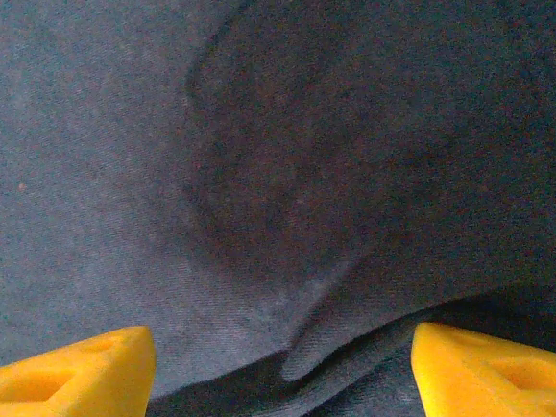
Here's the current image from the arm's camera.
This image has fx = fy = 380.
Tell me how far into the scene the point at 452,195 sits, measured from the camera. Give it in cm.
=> 8.8
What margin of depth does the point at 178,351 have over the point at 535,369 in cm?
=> 5.2
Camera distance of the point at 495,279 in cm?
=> 8.6
